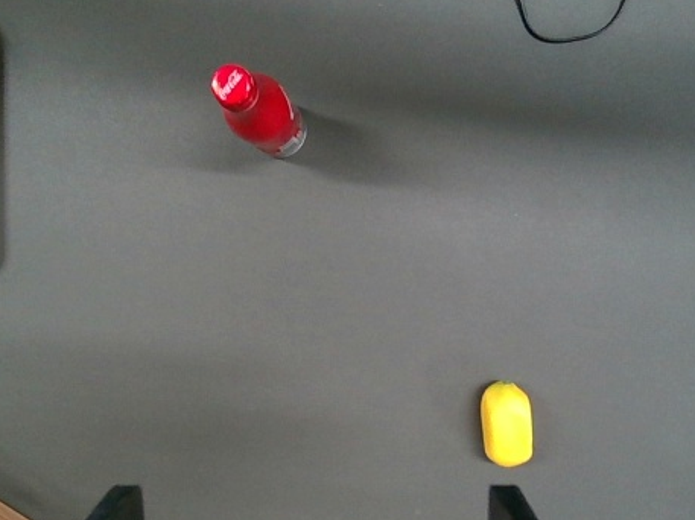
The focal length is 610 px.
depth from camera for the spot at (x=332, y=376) 589mm
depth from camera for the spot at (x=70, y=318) 590mm
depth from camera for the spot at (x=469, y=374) 585mm
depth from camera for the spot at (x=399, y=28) 560mm
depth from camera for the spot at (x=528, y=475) 605mm
